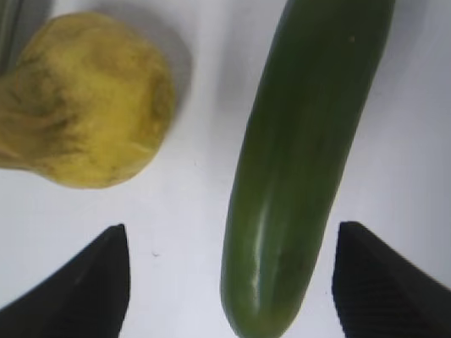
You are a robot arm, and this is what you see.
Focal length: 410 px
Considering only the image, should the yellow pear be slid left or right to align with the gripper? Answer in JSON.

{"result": "right"}

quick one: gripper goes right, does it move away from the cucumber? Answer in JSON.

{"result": false}

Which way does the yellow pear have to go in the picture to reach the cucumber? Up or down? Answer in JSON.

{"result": "up"}

